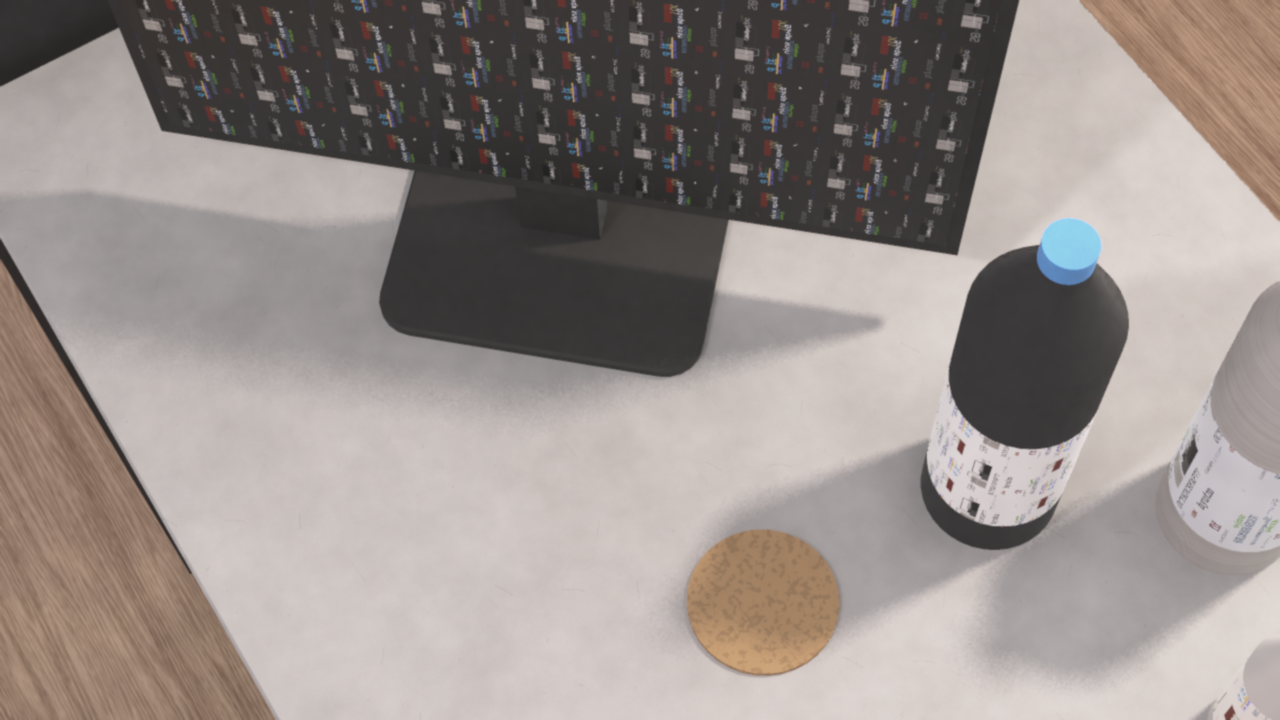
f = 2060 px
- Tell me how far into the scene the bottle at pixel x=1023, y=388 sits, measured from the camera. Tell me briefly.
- Depth: 3.6 feet.
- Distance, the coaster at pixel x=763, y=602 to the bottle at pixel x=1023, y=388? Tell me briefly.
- About 0.9 feet apart.
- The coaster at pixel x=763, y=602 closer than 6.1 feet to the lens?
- yes
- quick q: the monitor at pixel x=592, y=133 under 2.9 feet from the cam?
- no
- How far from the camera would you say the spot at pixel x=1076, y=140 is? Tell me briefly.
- 4.7 feet from the camera.
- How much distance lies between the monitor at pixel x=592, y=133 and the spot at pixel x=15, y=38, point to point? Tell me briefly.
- Estimated: 1.6 feet.
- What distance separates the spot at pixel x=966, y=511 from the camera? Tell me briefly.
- Estimated at 4.1 feet.
